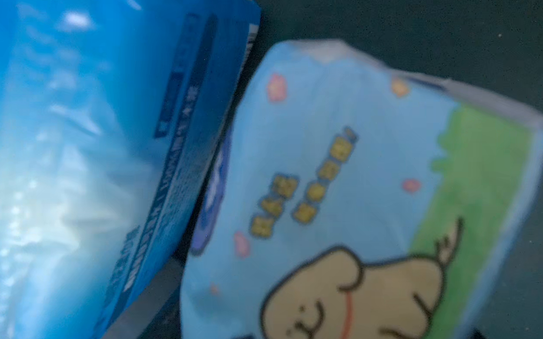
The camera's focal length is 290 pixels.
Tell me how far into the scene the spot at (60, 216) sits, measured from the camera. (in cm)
7.8 centimetres

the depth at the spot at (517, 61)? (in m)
0.118 metres

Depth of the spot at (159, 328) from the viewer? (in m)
0.080 metres

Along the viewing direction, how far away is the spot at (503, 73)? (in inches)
4.8 inches

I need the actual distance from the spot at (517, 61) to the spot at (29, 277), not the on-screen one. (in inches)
7.4 inches

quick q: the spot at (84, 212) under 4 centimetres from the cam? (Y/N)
N

